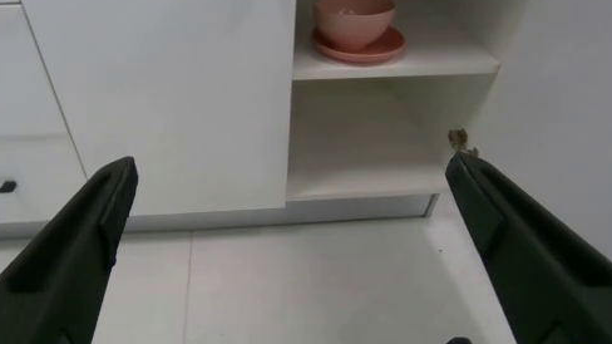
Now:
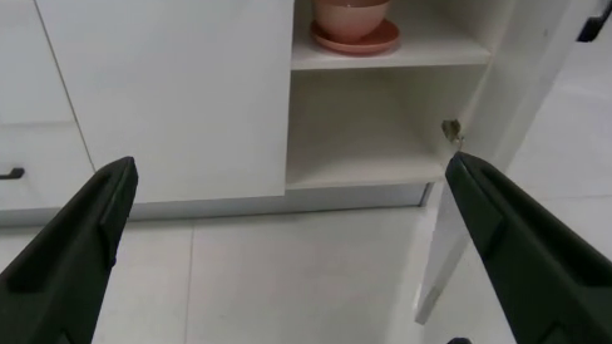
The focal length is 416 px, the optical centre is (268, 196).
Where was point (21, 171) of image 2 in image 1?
[13, 184]
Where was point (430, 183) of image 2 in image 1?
[436, 194]
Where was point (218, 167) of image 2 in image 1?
[217, 180]
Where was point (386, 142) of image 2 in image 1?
[390, 151]
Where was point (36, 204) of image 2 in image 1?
[29, 217]
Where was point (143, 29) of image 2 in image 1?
[137, 39]
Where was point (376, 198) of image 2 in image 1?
[380, 209]
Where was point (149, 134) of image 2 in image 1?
[145, 147]
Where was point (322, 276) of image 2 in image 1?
[325, 292]
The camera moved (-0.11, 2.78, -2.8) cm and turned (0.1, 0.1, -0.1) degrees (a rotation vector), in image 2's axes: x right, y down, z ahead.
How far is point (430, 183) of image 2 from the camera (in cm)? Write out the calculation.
In image 1: (436, 194)
Lens distortion: small
Without the rotation = (436, 194) rotated by (-0.1, -0.1, 0.1) degrees = (435, 195)
Parallax in y = 195 - 183 = 12 px
Pixels from centre = 195 - 196 = -1 px
Depth = (focal length * move down - pixels from centre * move ahead) / parallax = (416 * 2.78 - (-1) * (-2.8)) / 12 = (1156.48 - 2.8) / 12 = 1153.68 / 12 = 96.1 cm
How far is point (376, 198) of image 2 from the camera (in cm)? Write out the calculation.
In image 1: (380, 209)
Lens distortion: small
Without the rotation = (380, 209) rotated by (-0.1, -0.1, 0.1) degrees = (379, 210)
Parallax in y = 210 - 198 = 12 px
Pixels from centre = 210 - 196 = 14 px
Depth = (focal length * move down - pixels from centre * move ahead) / parallax = (416 * 2.78 - 14 * (-2.8)) / 12 = (1156.48 - (-39.2)) / 12 = 1195.68 / 12 = 99.6 cm
